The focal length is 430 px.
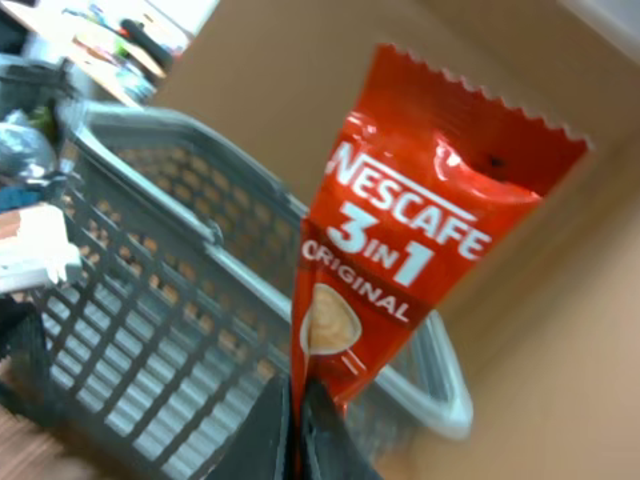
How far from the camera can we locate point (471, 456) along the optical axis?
2.300 feet

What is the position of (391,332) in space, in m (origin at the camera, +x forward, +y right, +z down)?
(0.081, 0.013, 0.017)

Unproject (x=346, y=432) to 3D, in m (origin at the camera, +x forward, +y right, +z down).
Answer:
(0.068, 0.004, 0.030)

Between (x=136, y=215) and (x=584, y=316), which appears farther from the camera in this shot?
(x=584, y=316)

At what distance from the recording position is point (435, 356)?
0.436 meters

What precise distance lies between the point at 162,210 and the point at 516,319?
702mm

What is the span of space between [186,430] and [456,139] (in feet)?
1.299

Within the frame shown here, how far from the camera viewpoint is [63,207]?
34.8 centimetres

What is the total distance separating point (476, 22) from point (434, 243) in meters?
0.781

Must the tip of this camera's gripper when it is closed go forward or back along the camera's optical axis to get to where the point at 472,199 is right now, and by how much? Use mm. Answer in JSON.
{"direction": "back", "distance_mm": 25}

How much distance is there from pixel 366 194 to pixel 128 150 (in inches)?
18.68

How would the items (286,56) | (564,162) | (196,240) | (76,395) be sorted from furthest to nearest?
(286,56)
(76,395)
(196,240)
(564,162)

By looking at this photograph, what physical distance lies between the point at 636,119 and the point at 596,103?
6.5 cm

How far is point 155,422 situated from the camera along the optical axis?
0.393 meters

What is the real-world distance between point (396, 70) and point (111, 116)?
0.416 meters

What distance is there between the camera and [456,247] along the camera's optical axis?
7.3 cm

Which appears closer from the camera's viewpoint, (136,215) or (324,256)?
(324,256)

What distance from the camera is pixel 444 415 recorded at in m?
0.344

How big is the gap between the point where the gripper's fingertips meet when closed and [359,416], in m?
0.280

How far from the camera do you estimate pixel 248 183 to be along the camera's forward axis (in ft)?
2.116

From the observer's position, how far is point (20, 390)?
0.295 meters

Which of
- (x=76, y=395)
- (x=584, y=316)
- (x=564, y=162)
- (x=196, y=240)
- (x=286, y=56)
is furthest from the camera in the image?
(x=286, y=56)

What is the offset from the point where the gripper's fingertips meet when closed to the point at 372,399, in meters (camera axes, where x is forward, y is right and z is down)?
(0.246, 0.046, 0.090)

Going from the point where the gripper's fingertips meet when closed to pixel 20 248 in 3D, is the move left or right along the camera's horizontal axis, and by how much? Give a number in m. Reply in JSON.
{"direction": "left", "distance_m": 0.168}

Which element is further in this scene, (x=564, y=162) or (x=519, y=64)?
(x=519, y=64)

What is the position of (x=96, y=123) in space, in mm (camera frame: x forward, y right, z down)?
(392, -209, -109)

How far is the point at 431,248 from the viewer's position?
0.242ft
